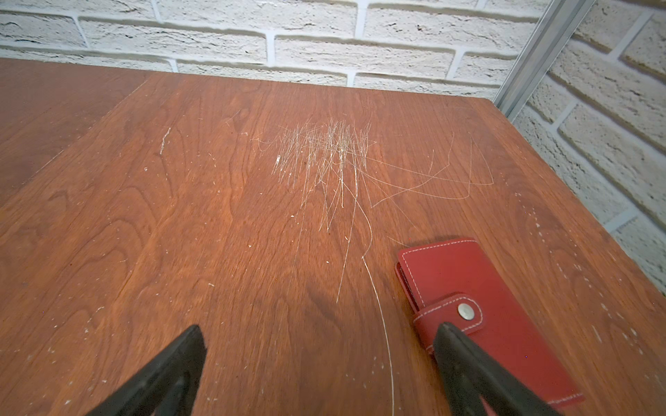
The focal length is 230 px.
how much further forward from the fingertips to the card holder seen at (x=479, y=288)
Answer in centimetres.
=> 6.4
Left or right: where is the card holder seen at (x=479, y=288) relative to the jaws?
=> right
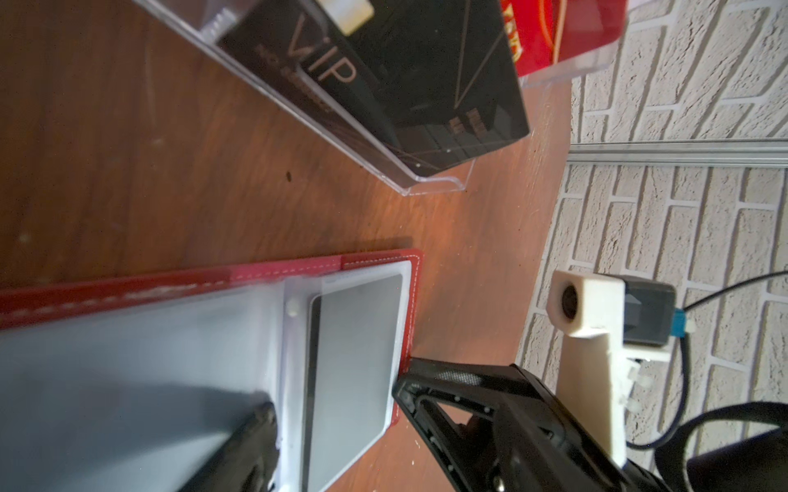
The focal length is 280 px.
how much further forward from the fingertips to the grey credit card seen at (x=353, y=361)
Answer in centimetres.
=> 3.2
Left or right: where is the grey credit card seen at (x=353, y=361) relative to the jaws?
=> left
